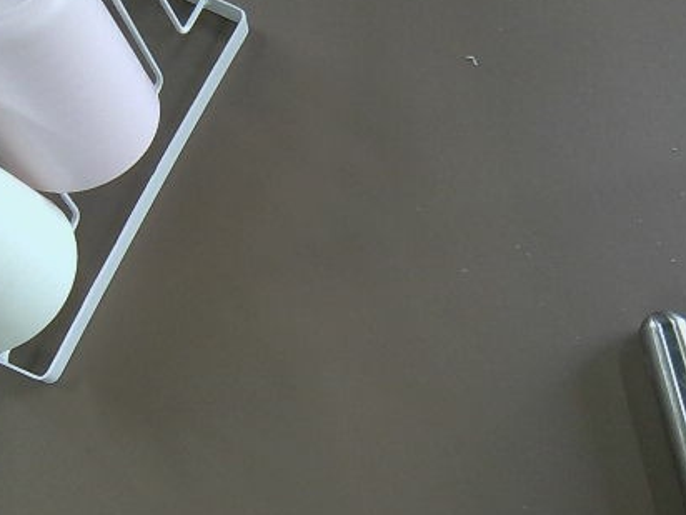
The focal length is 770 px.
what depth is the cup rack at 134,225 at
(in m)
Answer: It's about 0.414 m away.
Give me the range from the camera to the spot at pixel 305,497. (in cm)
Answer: Depth: 37.4 cm.
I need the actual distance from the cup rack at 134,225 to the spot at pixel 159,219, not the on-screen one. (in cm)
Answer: About 1.4 cm.
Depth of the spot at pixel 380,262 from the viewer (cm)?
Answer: It's roughly 41.1 cm from the lens.
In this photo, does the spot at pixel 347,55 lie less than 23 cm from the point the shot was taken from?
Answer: No.
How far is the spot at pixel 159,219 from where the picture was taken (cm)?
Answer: Approximately 41.9 cm.
